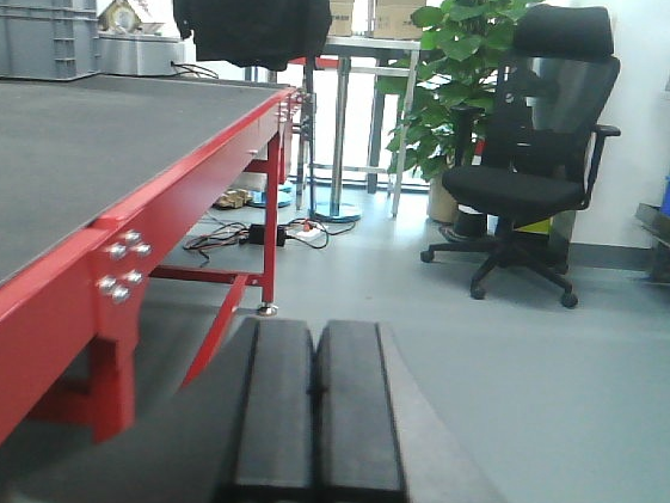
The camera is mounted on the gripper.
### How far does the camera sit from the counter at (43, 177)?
0.76 m

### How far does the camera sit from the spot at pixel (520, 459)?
1.52 m

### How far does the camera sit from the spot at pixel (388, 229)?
3.22 m

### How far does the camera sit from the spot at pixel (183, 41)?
2.34 m

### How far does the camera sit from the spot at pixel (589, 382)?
1.91 m

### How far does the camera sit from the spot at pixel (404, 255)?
2.87 m

